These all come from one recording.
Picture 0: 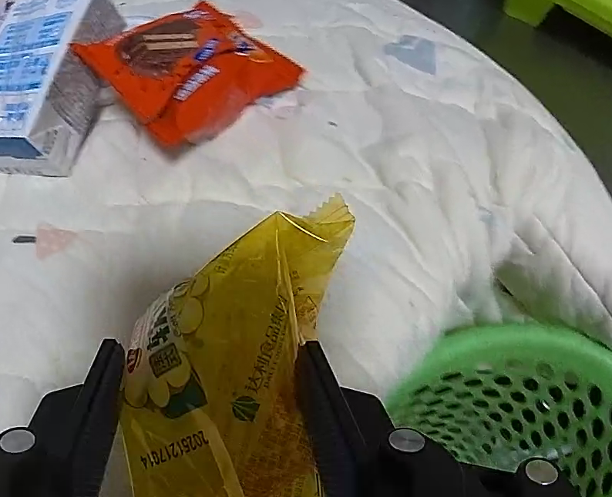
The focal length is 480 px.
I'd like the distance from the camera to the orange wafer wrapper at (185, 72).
The camera sees the orange wafer wrapper at (185, 72) at a depth of 214 mm.
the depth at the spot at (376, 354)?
Looking through the camera, the spot at (376, 354) is about 184 mm away.
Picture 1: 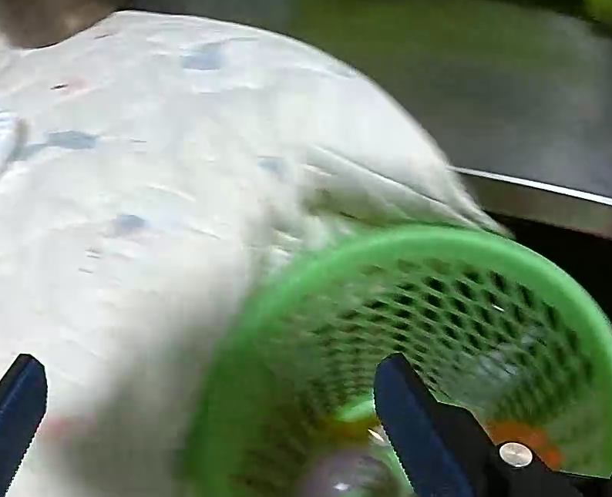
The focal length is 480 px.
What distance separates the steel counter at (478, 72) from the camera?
The picture puts the steel counter at (478, 72) at a depth of 320 mm.
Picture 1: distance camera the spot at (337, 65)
Relative to the camera, the spot at (337, 65) sits at a depth of 323 mm.
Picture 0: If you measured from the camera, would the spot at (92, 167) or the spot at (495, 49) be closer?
Between the spot at (92, 167) and the spot at (495, 49), the lens is nearest to the spot at (92, 167).
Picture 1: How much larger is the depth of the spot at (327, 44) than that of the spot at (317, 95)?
The range offset of the spot at (327, 44) beyond the spot at (317, 95) is 60 mm.
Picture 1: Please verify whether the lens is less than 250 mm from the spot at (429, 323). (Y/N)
N
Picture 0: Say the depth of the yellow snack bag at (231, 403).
The yellow snack bag at (231, 403) sits 105 mm from the camera.
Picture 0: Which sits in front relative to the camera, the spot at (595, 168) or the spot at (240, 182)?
Out of the spot at (595, 168) and the spot at (240, 182), closest to the camera is the spot at (240, 182).
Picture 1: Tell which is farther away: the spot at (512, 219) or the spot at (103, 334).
Of the spot at (512, 219) and the spot at (103, 334), the one farther from the camera is the spot at (512, 219).
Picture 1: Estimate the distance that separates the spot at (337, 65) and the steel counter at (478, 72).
The distance from the spot at (337, 65) to the steel counter at (478, 72) is 106 mm.
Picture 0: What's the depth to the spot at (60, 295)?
Along the camera's viewing axis, the spot at (60, 295) is 184 mm out.
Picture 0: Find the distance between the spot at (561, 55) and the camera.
Along the camera's viewing axis, the spot at (561, 55) is 340 mm out.
